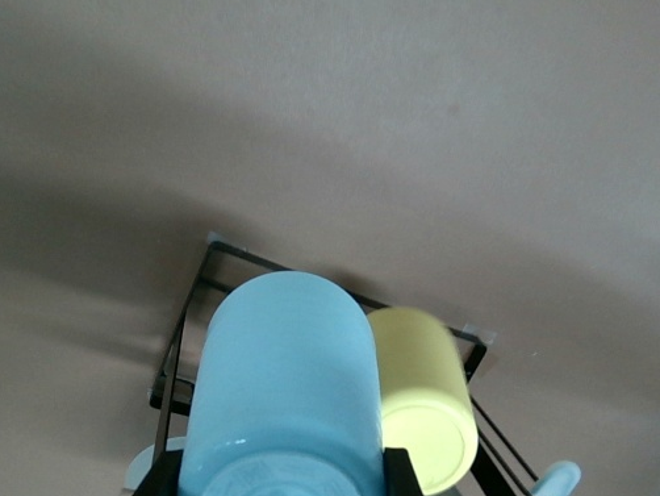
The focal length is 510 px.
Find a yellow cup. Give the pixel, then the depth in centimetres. (x=425, y=399), 23 centimeters
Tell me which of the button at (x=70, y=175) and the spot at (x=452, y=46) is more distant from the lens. no button in this image
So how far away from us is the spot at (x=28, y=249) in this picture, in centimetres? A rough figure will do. approx. 32 centimeters
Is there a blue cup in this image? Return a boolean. true
